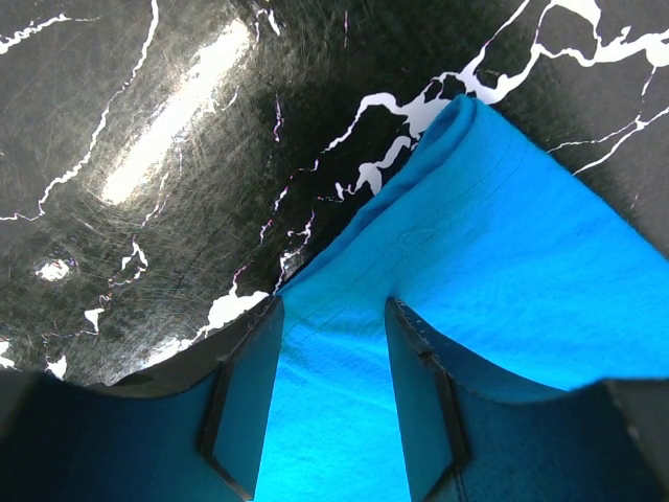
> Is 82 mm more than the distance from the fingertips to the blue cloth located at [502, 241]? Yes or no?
Yes.
